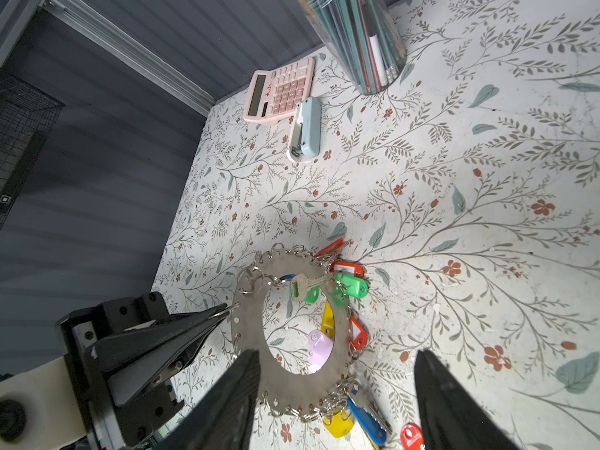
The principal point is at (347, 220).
What is the 3D position of the stapler relative to the camera, given as x, y, z in centimeters with axes x right, y up, z backward?
(-5.2, 10.3, -39.5)

